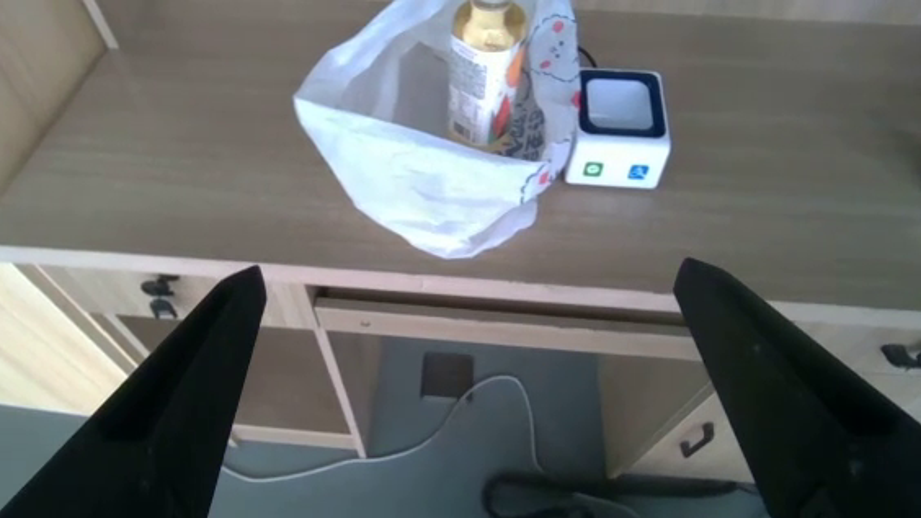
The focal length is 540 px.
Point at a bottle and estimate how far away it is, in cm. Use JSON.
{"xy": [489, 35], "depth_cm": 47.9}
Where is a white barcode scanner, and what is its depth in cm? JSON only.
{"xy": [622, 141], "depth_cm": 52.0}
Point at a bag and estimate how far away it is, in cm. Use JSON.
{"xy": [444, 193], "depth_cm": 46.7}
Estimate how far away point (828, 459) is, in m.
0.081
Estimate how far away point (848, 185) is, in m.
0.564
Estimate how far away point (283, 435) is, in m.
1.085
